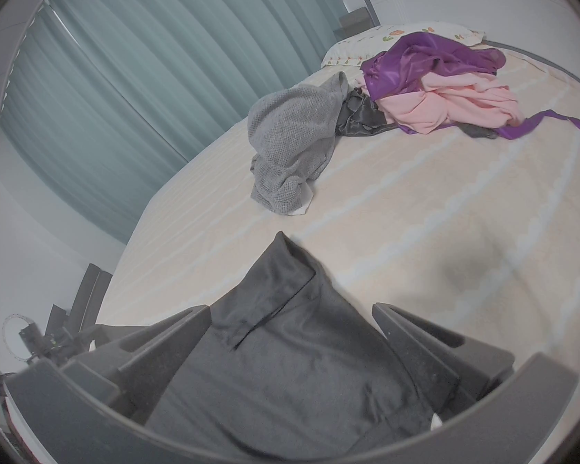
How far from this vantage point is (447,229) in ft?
0.439

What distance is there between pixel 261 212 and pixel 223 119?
1.279 metres

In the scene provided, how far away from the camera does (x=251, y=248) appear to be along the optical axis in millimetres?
252

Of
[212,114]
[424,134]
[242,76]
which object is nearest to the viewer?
[424,134]

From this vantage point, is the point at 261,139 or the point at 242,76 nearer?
the point at 261,139

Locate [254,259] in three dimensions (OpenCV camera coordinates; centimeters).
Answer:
(-4.7, 3.7, 23.6)

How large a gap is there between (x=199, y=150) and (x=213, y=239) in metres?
1.335

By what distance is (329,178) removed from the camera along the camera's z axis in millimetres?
253

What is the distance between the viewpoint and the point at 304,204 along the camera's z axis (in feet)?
0.787

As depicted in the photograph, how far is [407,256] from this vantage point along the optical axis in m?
0.145

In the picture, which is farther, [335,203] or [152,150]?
[152,150]

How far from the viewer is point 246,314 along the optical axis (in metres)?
0.183

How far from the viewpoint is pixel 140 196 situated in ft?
4.755

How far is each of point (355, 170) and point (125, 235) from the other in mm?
2693

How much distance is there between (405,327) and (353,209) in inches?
6.14

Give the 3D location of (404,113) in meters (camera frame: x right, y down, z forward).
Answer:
(0.173, -0.174, 0.205)

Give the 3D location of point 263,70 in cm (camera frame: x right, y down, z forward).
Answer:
(-18.1, -111.1, 94.7)

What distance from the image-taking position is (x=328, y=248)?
192 millimetres

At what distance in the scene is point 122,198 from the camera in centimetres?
139.9

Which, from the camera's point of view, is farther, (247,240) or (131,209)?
(131,209)

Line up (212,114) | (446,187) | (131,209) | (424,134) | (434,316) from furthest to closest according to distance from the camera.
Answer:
(131,209)
(212,114)
(424,134)
(446,187)
(434,316)

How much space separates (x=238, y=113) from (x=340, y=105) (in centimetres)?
119.6

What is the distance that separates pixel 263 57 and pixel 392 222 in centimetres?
139.3
